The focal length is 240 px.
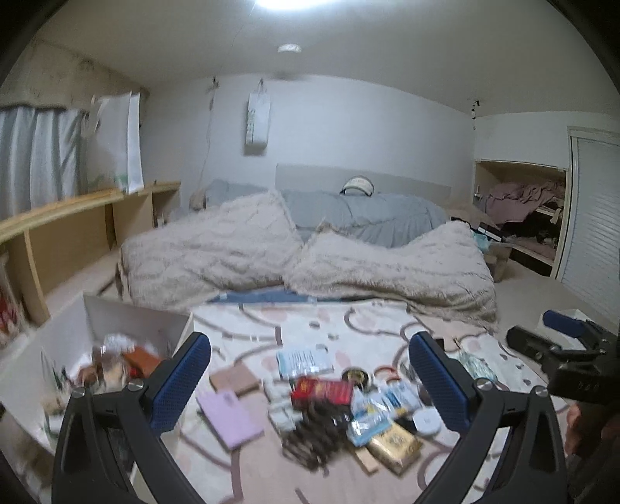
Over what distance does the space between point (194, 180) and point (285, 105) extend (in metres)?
0.662

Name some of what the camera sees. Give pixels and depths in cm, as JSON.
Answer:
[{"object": "yellow pack", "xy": [395, 446], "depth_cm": 23.4}, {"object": "lilac booklet", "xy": [231, 417], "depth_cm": 28.3}, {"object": "red box", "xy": [322, 390], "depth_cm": 32.4}, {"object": "white box", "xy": [116, 310], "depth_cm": 33.4}, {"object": "patterned blanket", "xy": [310, 330], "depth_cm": 53.3}]

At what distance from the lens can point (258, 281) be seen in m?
0.727

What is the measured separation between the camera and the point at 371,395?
34.1 centimetres

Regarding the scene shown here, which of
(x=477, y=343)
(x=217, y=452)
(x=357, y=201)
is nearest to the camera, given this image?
(x=217, y=452)

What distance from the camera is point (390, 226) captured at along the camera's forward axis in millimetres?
1011

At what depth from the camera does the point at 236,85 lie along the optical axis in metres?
1.003

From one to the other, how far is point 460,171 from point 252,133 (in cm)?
137.4

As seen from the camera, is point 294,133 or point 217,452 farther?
point 294,133

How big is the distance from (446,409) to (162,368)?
0.360 feet

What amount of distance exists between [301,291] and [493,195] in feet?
4.802

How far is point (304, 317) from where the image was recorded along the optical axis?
22.50 inches

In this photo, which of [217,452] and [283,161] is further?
[283,161]

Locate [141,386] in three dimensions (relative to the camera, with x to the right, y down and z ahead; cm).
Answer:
(-5.9, 4.3, 6.2)

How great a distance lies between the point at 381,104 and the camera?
3.692 ft

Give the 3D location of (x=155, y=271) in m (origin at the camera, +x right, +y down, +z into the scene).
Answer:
(-0.397, 0.013, 0.535)

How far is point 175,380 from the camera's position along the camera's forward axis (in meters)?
0.073

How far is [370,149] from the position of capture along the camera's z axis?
1232mm
